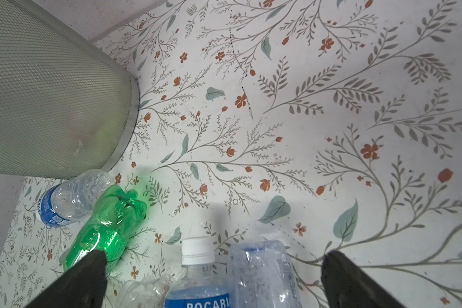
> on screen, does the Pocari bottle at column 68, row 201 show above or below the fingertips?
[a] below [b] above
b
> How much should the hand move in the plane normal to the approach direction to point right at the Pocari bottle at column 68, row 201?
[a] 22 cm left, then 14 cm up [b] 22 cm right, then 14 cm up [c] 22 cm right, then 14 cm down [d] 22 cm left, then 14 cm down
d
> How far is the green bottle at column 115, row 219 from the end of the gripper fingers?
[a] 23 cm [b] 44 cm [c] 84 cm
a
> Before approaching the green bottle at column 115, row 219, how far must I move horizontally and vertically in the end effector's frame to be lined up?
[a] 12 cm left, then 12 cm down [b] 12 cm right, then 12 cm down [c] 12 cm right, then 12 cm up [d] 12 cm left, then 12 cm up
a
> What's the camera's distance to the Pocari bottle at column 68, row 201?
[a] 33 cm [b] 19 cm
a
